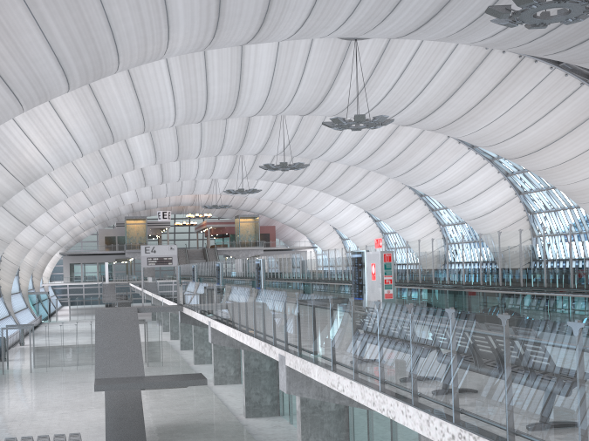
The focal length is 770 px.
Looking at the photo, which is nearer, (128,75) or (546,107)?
(128,75)

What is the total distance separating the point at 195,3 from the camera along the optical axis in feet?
93.8

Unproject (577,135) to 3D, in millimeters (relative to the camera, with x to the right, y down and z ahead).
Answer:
(18439, -5516, 51789)

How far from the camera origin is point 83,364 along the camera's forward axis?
50523 millimetres

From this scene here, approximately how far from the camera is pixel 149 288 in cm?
5519

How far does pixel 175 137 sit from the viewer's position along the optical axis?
6340 centimetres

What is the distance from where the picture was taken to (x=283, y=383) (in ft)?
45.5

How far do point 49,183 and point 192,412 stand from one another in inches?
1309

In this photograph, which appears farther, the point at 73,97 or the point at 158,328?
the point at 158,328

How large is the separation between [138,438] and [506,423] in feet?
75.8

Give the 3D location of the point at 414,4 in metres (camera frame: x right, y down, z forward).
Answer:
(4.89, -8.78, 32.32)

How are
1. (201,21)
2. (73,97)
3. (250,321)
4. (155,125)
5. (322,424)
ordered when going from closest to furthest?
(250,321)
(322,424)
(201,21)
(73,97)
(155,125)

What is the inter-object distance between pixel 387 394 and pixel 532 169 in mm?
51900

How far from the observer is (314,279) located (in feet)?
115

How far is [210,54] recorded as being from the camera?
142ft

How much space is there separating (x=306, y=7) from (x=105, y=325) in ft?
48.4

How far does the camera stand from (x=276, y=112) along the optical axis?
173 ft

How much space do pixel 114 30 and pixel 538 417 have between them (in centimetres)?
2531

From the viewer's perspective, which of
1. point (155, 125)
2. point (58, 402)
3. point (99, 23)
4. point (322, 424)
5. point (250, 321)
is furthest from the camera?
point (155, 125)

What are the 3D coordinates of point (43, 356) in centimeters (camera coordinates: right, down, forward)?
(-1656, 899, 4994)

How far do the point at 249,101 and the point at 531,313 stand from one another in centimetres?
3612

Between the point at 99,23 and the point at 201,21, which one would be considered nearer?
the point at 99,23

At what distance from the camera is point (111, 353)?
89.6ft
